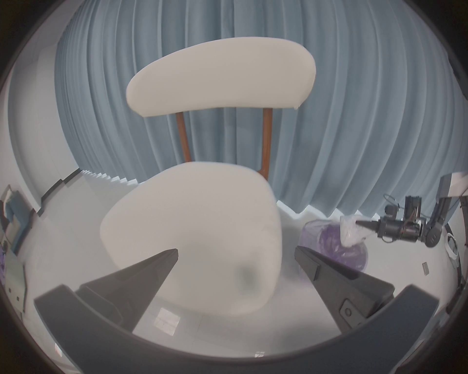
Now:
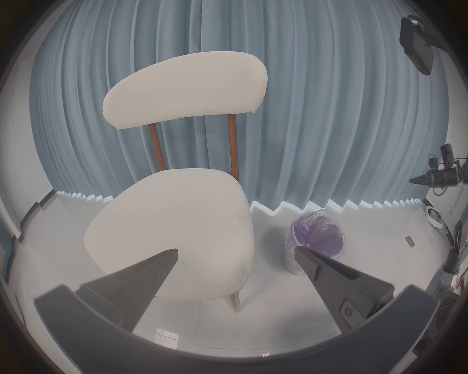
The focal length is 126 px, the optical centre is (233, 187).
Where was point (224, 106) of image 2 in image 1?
[262, 98]
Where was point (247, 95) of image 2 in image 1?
[290, 88]
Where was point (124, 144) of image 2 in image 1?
[150, 131]
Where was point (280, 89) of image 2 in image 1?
[320, 84]
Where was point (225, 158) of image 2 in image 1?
[254, 154]
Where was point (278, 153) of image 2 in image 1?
[312, 155]
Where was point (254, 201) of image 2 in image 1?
[278, 201]
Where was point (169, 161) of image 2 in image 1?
[195, 152]
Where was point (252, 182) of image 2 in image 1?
[280, 182]
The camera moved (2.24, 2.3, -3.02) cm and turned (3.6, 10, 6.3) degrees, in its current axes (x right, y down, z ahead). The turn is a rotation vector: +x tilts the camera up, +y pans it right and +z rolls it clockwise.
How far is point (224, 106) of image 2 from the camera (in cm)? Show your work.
In image 1: (262, 98)
Lens distortion: too large to triangulate
Estimated depth ~ 30.1 cm
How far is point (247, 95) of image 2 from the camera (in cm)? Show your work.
In image 1: (290, 88)
Lens distortion: too large to triangulate
Estimated depth ~ 25.4 cm
